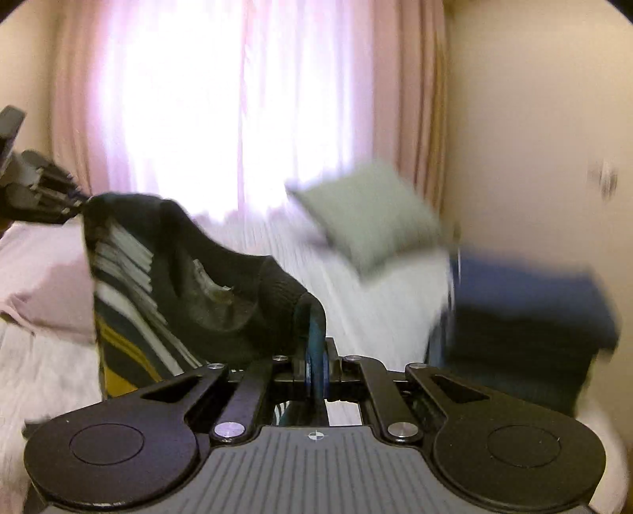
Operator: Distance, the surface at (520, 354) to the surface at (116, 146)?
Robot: 1.97 metres.
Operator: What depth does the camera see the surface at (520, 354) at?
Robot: 0.34 metres.
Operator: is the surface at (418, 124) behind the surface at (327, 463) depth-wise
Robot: Yes.
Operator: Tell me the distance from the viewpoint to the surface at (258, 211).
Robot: 1.68 metres.
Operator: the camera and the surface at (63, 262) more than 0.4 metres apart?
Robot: Yes.
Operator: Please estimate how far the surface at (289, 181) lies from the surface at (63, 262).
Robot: 1.22 metres.
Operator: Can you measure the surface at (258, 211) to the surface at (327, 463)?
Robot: 1.71 metres.
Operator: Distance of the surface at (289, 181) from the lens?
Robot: 1.61 metres.
